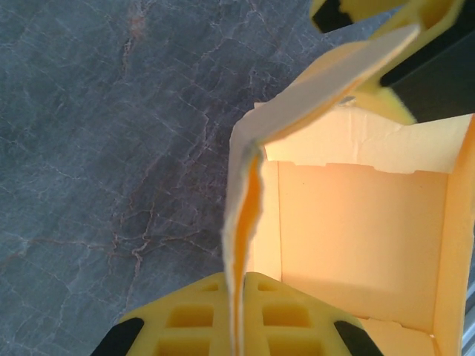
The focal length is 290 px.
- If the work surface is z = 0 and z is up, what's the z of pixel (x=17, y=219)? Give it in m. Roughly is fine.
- Roughly 0.00 meters
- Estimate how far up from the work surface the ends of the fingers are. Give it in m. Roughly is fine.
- Roughly 0.12 meters
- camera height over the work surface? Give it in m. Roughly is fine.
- Roughly 0.21 meters
